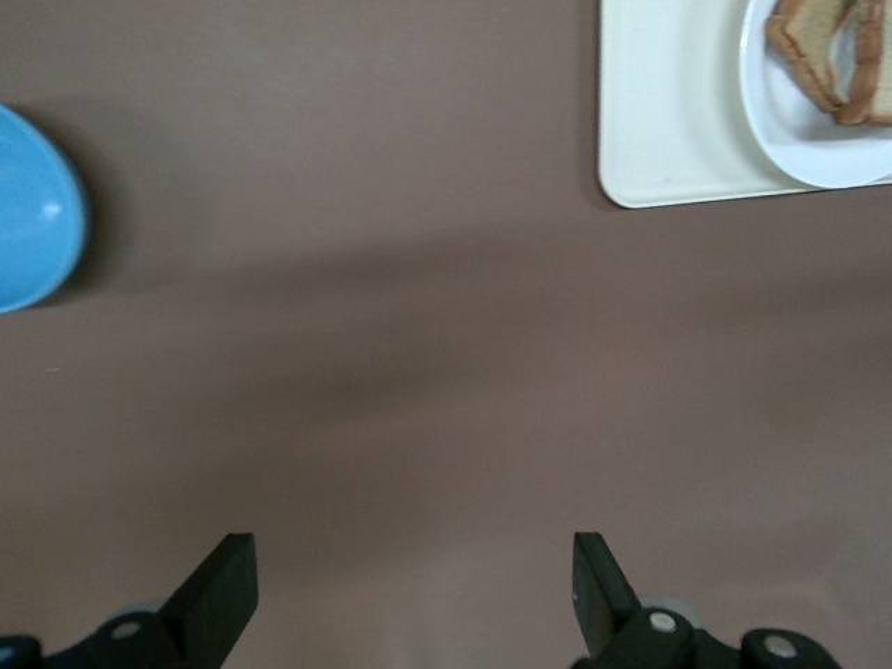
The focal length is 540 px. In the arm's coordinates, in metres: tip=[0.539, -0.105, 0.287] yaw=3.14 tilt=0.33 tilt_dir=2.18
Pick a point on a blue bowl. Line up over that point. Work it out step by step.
Blue bowl: at (42, 194)
Going straight down, the gripper lands at: (367, 295)
Gap right in the picture ≈ -0.209 m
Gap up in the picture ≈ 0.090 m
Picture right, in the arm's axes = (cos(yaw), sin(yaw)) = (cos(3.14), sin(3.14)) = (-1.000, 0.002)
Picture up, in the arm's axes = (-sin(yaw), cos(yaw)) = (-0.002, -1.000)
Move = gap right × picture right + gap up × picture up = -0.209 × (-1.000, 0.002) + 0.090 × (-0.002, -1.000) = (0.209, -0.090) m
Goal = tip + move = (0.539, -0.105) + (0.209, -0.090) = (0.748, -0.195) m
Length of the move = √(0.209² + (-0.090)²) = 0.228 m
Lined up before moving (within 0.02 m)? 0.228 ≥ 0.02, so no
